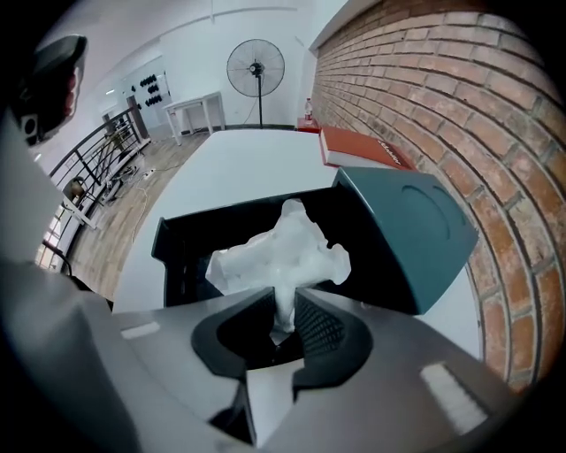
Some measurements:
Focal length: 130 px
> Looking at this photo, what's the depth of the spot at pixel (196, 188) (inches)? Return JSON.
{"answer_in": 7.9}
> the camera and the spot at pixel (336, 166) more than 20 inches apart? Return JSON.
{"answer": false}
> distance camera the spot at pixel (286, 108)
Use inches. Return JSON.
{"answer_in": 74.9}
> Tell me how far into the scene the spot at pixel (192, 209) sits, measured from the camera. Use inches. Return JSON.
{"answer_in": 6.9}
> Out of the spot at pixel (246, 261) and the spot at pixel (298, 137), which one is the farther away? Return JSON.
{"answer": "spot at pixel (298, 137)"}
